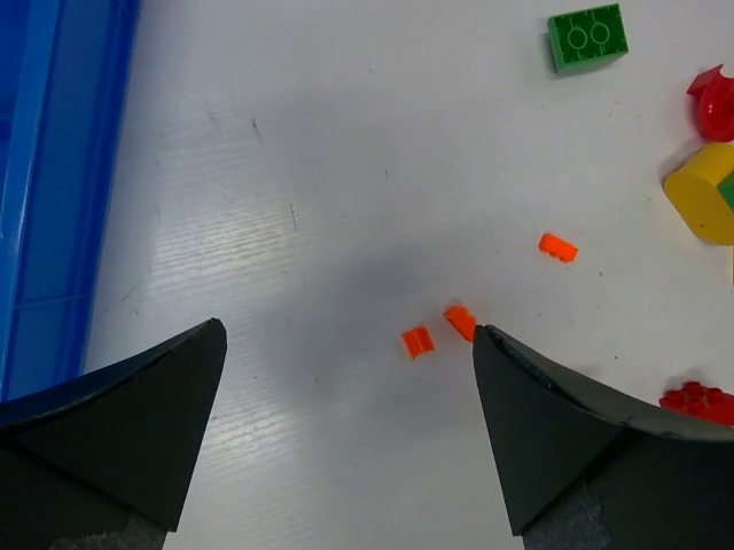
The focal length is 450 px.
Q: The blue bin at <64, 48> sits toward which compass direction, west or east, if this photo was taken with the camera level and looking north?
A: west
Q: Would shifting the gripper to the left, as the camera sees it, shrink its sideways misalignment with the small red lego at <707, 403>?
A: no
